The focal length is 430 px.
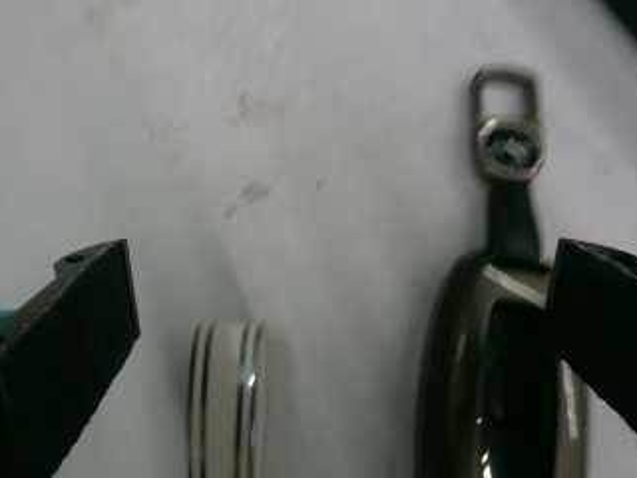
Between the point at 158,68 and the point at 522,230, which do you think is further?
the point at 158,68

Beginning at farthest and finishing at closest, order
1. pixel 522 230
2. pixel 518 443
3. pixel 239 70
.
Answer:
pixel 239 70
pixel 522 230
pixel 518 443

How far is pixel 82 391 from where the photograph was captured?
0.069 m

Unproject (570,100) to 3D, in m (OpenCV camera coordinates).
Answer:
(0.085, -0.047, 0.151)

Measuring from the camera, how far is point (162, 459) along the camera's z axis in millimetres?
115

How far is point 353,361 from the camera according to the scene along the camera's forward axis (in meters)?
0.120

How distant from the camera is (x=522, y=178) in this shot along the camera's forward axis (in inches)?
5.24

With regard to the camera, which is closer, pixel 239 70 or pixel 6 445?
pixel 6 445

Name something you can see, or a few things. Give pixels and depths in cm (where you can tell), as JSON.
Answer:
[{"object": "silver ring", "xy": [225, 405]}, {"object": "dark metal carabiner clip", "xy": [498, 349], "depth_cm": 11.1}]

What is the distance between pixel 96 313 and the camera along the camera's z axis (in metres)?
0.075

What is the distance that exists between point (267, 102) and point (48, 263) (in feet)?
0.286

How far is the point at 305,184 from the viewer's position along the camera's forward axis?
0.447 ft

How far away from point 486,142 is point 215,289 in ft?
0.310

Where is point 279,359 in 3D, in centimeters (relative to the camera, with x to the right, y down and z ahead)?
(-1.1, 3.4, 12.0)

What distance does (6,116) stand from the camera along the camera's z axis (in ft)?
0.472

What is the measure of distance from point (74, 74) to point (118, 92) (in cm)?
1.9

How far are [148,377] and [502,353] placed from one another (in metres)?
0.095

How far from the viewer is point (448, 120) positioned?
146mm
